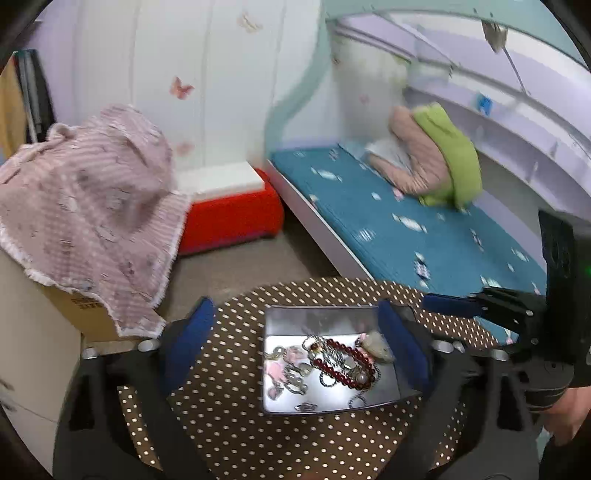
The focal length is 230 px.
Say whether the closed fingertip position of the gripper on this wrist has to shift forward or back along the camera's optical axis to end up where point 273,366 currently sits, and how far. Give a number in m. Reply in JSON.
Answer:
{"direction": "forward", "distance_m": 0.072}

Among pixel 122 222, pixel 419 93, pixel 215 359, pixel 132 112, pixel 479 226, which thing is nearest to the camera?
pixel 215 359

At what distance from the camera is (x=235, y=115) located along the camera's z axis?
3.666 ft

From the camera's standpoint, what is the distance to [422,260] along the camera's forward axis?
0.767 metres

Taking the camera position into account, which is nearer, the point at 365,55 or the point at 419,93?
the point at 365,55

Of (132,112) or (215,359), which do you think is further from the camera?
(132,112)

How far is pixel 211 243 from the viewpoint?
3.821 ft

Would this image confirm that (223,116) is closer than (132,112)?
No

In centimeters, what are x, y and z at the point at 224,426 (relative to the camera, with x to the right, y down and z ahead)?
(-6.7, 17.8, 15.1)

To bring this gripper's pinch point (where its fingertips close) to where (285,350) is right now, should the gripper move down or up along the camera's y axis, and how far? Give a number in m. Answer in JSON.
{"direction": "down", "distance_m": 0.085}

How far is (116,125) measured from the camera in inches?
23.21

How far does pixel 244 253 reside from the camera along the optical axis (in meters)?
1.285

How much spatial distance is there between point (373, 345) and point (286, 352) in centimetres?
9.8

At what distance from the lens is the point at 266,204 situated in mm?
1183

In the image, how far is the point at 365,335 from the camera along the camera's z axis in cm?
23.8

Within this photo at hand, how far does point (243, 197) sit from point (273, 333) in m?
0.951

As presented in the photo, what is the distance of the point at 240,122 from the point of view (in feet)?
3.804

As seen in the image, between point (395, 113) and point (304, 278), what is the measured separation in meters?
1.129

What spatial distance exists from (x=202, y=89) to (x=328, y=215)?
92.9cm

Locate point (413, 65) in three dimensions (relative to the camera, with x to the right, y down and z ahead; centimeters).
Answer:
(96.0, -139.6, 124.9)

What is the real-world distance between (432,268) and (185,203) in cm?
109.7

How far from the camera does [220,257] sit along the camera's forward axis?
1.230 meters

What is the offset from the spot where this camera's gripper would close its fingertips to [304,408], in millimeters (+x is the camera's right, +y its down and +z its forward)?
(9, 130, 44)

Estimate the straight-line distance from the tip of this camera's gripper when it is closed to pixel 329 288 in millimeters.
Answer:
172

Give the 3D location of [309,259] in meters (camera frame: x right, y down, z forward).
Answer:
(0.083, 0.122, 1.311)

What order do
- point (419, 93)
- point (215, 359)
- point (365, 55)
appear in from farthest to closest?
1. point (419, 93)
2. point (365, 55)
3. point (215, 359)

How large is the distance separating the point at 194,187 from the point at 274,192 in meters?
0.421
